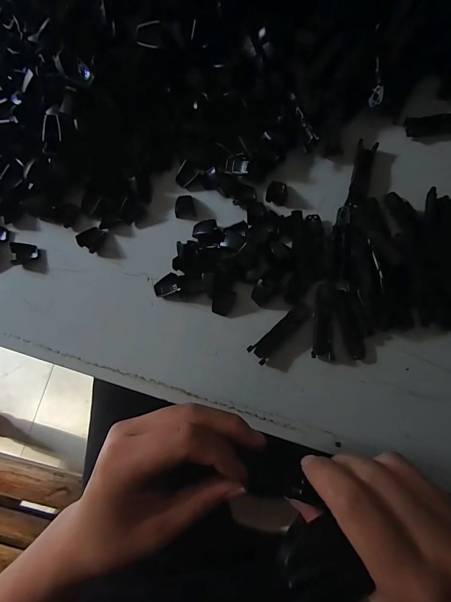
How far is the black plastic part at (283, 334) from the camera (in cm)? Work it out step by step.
Edge pixels: (256, 356), (307, 306)
Real span ≈ 6.2 cm
Span in the image = sqrt((307 - 256)^2 + (356 - 306)^2) = 71 px
Focal length ≈ 330 px
Distance = focal length * real span / span in the image = 330 * 6.2 / 71 = 28.8 cm
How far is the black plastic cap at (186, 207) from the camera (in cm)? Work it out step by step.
Edge pixels: (185, 195), (185, 219)
Real span ≈ 2.3 cm
Span in the image = 219 - 195 = 24 px
Distance = focal length * real span / span in the image = 330 * 2.3 / 24 = 31.6 cm
